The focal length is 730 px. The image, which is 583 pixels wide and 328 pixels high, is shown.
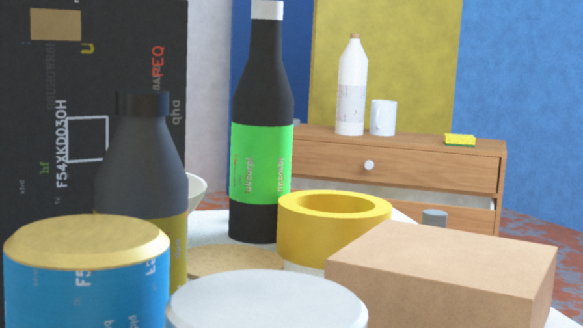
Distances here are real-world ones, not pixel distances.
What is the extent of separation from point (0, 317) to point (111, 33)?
0.202 metres

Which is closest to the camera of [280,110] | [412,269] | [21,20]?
[21,20]

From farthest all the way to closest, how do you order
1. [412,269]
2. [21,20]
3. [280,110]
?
[280,110]
[412,269]
[21,20]

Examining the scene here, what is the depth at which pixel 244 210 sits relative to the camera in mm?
701

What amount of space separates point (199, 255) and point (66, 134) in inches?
8.15

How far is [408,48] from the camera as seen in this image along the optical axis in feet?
8.798

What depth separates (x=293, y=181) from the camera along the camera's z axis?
2.363 metres

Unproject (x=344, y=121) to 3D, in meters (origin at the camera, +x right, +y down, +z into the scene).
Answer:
(0.164, -0.132, 2.253)

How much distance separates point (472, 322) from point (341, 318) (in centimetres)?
24.4

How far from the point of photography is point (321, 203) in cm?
71.9

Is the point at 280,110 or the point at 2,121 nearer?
the point at 2,121

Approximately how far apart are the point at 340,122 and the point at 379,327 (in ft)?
5.878

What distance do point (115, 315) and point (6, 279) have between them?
47mm

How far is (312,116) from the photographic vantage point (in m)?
2.633

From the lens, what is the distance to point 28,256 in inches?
10.80

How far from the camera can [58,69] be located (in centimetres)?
47.1

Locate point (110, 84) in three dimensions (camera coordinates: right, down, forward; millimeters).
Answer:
(-123, -54, 494)

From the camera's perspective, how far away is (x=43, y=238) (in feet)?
0.951

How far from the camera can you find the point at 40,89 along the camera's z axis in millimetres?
467

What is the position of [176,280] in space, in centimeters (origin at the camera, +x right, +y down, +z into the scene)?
(-6.7, 6.7, 42.2)

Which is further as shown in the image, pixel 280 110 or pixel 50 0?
pixel 280 110

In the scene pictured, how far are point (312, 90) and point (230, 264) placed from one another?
2020 millimetres
